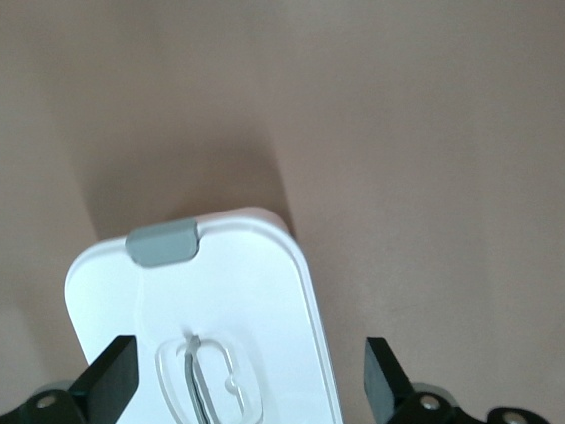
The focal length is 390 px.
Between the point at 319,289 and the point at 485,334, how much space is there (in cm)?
22.7

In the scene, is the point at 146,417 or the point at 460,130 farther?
the point at 460,130

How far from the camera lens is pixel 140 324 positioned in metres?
0.363

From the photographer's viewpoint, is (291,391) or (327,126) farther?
(327,126)

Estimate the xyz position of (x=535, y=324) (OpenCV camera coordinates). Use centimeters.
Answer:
(32.8, 14.6, 50.2)

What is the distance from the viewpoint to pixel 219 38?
1.408ft

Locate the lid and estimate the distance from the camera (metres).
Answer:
(252, 297), 0.348 metres

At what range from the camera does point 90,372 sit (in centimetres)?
12.0

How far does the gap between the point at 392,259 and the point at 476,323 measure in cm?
14.5

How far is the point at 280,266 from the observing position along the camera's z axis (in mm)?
337

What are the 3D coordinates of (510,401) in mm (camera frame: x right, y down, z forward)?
(315, 261, 535)

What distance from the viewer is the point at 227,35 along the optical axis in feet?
1.404

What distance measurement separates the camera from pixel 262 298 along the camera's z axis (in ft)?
1.139

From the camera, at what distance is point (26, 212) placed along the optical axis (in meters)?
0.497

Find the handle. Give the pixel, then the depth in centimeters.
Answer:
[196,391], 37.2 centimeters

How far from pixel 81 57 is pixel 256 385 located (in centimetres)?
41.3

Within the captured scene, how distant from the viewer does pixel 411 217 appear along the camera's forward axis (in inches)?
18.61

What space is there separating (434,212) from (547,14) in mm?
236

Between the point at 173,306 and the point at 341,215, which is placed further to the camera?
the point at 341,215
